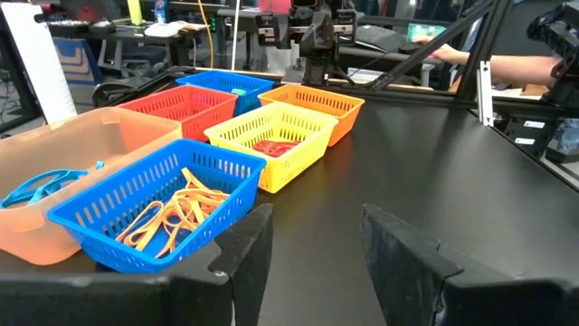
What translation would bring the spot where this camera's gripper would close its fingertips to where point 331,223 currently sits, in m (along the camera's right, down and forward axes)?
(0.031, 0.041, 0.198)

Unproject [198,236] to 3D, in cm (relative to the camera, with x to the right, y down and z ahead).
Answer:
(-6.7, 5.0, 20.9)

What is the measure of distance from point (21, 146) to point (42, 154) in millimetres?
22

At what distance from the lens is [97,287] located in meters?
0.034

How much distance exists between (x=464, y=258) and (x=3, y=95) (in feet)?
12.496

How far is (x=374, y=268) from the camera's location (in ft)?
0.298

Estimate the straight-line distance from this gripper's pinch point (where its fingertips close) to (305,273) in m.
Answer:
0.159

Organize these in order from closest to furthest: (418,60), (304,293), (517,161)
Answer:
(304,293)
(517,161)
(418,60)

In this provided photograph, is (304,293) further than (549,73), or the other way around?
(549,73)

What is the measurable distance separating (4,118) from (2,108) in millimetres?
248

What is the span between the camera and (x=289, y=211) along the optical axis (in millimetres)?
320

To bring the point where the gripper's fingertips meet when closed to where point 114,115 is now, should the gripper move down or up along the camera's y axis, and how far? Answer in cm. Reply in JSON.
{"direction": "up", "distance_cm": 8.4}

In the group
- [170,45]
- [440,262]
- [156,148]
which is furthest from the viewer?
[170,45]

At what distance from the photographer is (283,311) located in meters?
0.219

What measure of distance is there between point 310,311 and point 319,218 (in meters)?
0.109

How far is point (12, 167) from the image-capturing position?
293 millimetres

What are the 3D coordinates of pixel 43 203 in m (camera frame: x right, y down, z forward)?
(-0.183, 0.027, 0.213)

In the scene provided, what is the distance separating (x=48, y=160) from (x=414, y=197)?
425 mm

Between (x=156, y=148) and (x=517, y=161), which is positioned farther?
(x=517, y=161)

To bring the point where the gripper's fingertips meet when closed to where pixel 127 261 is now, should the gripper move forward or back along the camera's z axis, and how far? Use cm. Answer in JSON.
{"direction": "forward", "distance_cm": 9.4}

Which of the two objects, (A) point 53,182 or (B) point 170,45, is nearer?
(A) point 53,182

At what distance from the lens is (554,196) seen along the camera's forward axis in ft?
1.253

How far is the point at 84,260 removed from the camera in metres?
0.250

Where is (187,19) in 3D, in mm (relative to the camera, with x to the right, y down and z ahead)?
(-882, -1234, 2452)

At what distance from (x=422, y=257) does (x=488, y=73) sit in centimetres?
72.8

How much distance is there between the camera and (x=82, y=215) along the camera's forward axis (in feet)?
0.781

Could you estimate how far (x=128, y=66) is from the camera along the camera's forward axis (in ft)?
10.004
